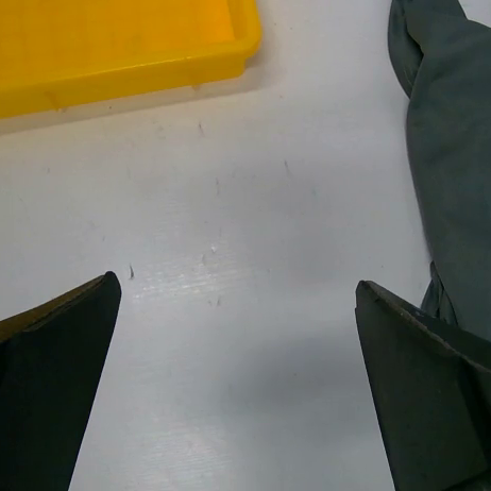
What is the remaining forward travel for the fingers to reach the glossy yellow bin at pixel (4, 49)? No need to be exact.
approximately 30 cm
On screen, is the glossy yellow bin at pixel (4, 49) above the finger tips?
yes
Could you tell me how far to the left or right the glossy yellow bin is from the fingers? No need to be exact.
left 23 cm
